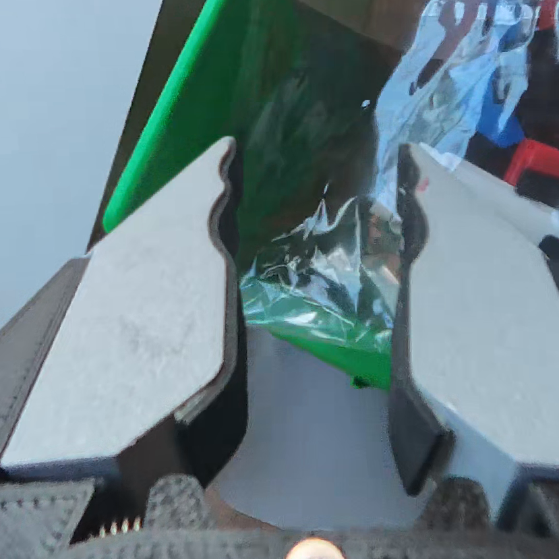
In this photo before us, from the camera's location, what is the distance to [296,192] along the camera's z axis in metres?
0.18

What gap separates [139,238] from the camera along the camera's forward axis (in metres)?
0.10

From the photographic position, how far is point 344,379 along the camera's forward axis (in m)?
0.22

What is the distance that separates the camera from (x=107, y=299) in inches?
3.48

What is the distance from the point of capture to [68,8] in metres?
0.18

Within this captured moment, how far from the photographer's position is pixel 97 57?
0.18m

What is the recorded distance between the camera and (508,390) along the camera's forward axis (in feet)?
0.24

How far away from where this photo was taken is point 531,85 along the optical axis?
16.6cm

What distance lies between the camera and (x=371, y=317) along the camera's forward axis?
0.553ft
